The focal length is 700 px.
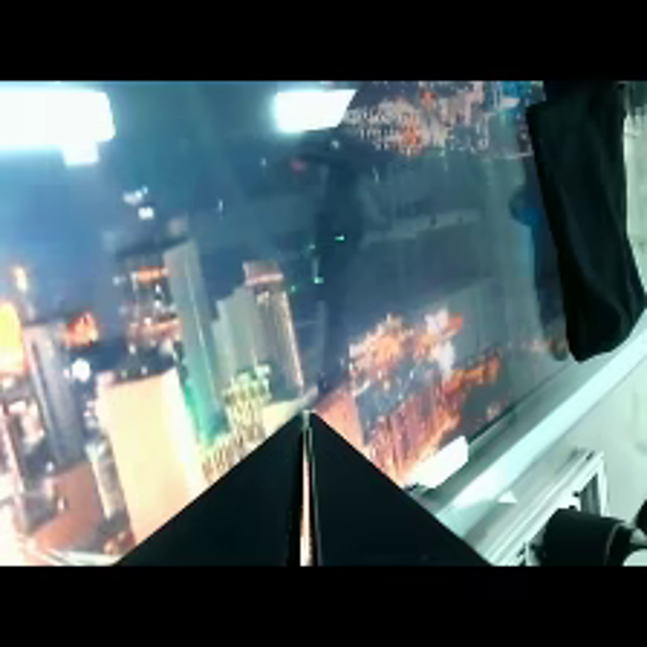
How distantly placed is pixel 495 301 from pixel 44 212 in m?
0.49

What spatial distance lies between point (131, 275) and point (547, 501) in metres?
0.61

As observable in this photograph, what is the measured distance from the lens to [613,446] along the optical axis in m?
1.00

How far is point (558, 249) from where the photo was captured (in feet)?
2.68

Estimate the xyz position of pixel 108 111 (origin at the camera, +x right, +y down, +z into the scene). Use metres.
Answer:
(-0.105, -0.122, 0.377)

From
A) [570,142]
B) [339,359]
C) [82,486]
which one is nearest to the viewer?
[82,486]

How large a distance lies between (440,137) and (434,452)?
0.943ft

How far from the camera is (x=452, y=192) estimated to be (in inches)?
25.36

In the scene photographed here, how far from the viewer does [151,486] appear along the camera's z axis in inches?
16.13

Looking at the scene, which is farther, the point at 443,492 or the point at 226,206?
the point at 443,492

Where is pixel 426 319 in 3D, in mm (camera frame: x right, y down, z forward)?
(112, -14, 623)

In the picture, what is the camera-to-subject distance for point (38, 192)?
1.151 ft

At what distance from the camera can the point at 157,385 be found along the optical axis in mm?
409

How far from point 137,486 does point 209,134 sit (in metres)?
0.22

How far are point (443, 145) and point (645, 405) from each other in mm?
689

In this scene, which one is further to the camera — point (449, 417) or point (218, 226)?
point (449, 417)

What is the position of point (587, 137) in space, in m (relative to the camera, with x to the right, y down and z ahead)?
(0.339, -0.234, 0.822)

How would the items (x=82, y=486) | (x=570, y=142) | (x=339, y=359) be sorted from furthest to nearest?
(x=570, y=142) > (x=339, y=359) > (x=82, y=486)

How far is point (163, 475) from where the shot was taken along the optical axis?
0.42 metres

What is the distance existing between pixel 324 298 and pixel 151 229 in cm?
16.0

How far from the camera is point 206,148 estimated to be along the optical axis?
428 millimetres

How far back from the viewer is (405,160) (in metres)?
0.58

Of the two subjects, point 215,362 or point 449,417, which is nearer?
point 215,362
